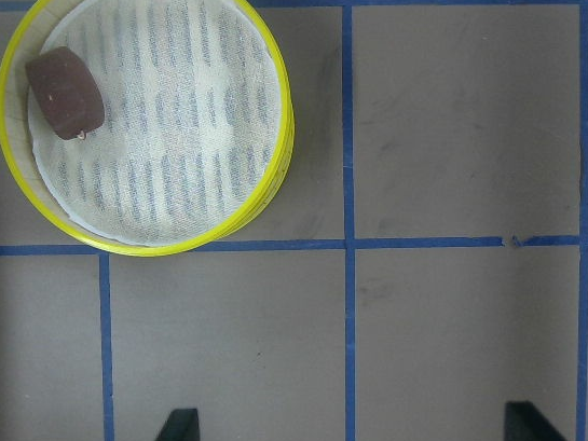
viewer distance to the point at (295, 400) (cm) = 50
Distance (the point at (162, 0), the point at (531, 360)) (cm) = 48
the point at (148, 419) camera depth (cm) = 51
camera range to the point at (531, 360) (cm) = 50
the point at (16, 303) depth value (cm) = 51
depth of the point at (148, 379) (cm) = 51
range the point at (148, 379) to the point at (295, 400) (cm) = 15
